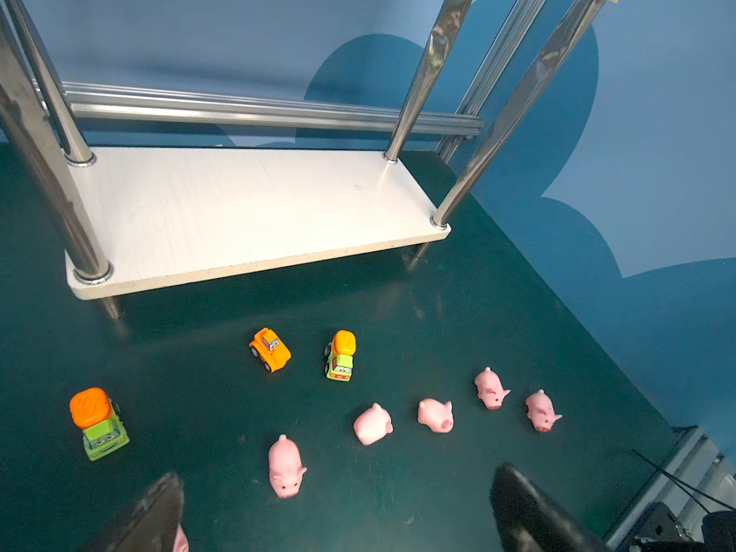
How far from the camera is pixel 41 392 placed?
24.1cm

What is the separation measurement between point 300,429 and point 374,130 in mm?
525

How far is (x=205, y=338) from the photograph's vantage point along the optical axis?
0.327 metres

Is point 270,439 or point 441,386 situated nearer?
point 270,439

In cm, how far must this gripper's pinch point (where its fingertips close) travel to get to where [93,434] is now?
25.5

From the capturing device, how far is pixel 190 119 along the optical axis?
0.434 meters

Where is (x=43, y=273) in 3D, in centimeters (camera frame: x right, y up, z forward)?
(-35.0, 0.4, 29.8)

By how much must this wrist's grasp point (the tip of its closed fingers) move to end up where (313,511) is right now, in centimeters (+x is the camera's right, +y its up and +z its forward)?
(-4.2, -15.1, 18.7)

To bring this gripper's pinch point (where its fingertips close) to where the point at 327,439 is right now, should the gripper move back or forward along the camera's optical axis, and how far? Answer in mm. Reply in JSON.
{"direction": "forward", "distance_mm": 230}

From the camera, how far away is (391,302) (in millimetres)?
469

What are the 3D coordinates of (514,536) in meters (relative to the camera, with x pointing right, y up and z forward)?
(0.037, -0.063, 0.079)

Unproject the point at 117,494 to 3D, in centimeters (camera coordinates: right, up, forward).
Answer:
(-21.1, -17.0, 22.4)

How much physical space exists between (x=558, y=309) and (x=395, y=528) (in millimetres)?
498

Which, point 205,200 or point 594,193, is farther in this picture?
point 594,193

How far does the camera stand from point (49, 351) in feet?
0.856

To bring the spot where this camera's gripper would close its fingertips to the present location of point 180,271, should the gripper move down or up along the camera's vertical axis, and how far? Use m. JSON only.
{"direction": "up", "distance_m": 0.062}

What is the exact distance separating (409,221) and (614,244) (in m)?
0.404

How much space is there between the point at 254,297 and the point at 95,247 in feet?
0.564

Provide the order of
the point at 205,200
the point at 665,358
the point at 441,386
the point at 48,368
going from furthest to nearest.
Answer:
the point at 665,358 → the point at 441,386 → the point at 205,200 → the point at 48,368

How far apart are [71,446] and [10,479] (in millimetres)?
40

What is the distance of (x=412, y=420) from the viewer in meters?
0.373

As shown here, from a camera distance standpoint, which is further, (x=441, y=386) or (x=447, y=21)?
(x=447, y=21)

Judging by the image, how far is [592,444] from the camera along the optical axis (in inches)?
18.34

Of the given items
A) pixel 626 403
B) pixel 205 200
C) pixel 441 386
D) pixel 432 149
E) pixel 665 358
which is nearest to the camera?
pixel 205 200

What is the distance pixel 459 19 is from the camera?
0.444 meters

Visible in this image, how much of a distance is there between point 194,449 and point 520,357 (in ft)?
1.551

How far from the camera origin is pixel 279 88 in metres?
0.523
